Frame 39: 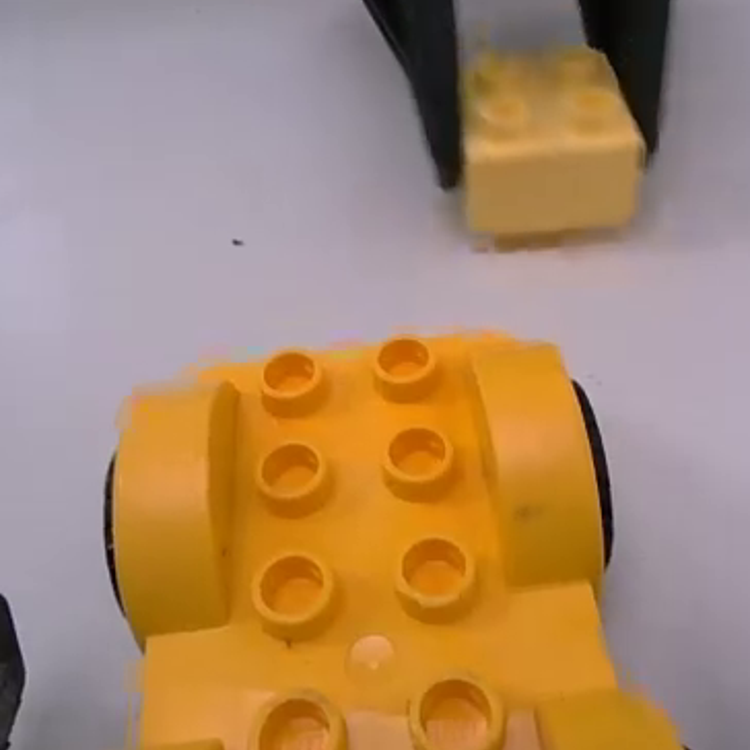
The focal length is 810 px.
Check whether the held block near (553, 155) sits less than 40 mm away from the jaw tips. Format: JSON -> {"estimate": false}
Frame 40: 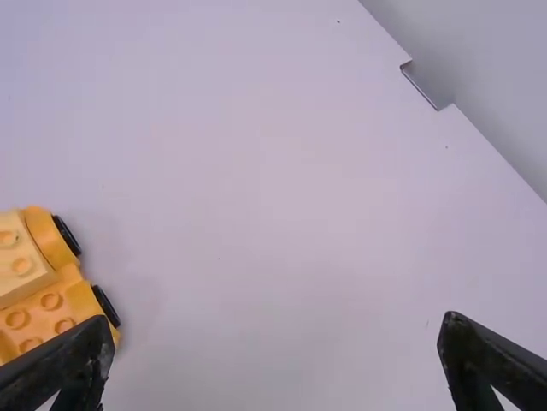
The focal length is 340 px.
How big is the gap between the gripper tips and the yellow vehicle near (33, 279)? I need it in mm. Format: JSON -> {"estimate_mm": 135}
